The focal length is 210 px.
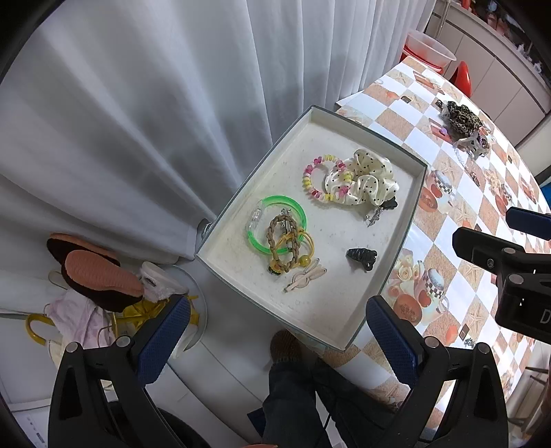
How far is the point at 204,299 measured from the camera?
80.9 cm

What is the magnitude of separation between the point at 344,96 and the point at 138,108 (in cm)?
85.3

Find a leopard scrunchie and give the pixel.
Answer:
(463, 119)

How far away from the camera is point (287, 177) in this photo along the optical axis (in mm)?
299

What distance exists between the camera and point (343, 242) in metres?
0.267

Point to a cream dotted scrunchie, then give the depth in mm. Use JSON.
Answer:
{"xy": [372, 172], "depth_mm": 249}

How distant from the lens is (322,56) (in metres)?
0.456

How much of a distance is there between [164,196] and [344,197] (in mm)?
524

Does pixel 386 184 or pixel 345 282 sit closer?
pixel 386 184

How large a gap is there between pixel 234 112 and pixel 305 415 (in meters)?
0.754

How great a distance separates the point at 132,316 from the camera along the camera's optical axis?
67.6 centimetres

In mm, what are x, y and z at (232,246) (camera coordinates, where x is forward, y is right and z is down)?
(279, -60, 15)

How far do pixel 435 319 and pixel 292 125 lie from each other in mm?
361

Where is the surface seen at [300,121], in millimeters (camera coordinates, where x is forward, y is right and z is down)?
(297, 35, -177)

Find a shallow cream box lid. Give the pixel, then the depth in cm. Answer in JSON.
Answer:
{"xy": [407, 220], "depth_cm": 24.8}

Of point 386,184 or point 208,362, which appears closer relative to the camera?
point 386,184

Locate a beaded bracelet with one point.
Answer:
(312, 172)

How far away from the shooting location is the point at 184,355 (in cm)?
76.6

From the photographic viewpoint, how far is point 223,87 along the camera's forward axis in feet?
1.369

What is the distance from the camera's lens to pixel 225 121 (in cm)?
53.5

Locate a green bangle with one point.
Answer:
[300, 212]

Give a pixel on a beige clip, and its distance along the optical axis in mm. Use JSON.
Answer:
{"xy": [307, 279], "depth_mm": 258}
